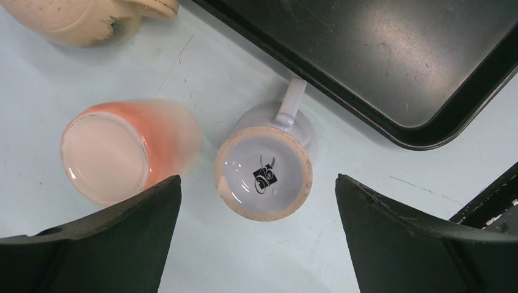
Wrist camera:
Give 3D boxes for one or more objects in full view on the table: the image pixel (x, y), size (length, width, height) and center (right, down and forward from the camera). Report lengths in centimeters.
1. beige ceramic mug: [263, 171], [8.4, 7.4, 9.6], [1.1, -0.2, 21.6] cm

